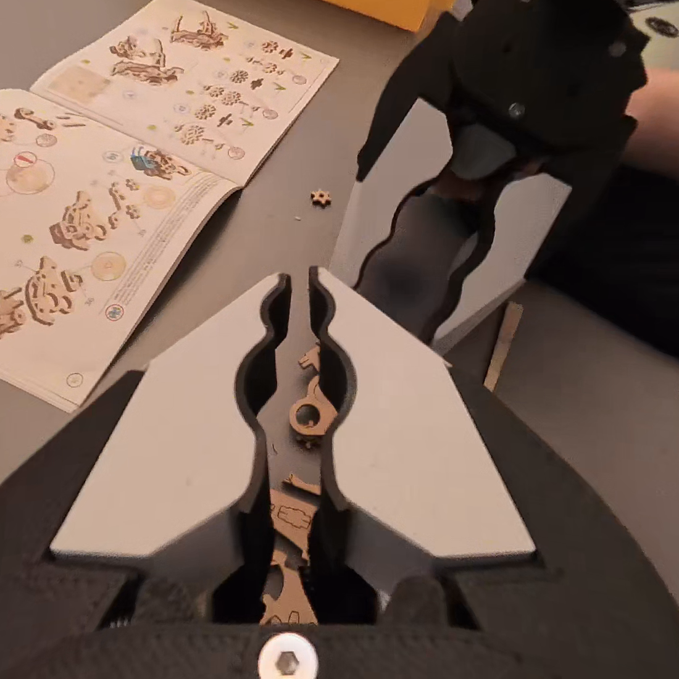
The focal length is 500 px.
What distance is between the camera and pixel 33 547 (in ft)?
0.209

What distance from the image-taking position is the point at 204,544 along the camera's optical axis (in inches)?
2.67

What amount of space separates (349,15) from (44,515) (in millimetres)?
436

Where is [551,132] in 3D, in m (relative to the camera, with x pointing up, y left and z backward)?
(0.082, -0.082, -0.199)

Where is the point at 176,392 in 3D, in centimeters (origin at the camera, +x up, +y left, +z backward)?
(-0.9, 3.0, -8.9)

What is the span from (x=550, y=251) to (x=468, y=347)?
0.065 m

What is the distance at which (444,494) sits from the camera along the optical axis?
0.243 feet

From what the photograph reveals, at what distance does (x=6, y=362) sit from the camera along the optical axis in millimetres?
196

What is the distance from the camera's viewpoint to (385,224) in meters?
0.208

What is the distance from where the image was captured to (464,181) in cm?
25.5

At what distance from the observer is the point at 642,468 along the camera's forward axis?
9.67 inches

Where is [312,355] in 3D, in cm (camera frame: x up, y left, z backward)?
(-0.6, 1.3, -22.7)

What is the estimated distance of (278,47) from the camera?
348 mm

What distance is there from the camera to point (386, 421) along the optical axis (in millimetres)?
85
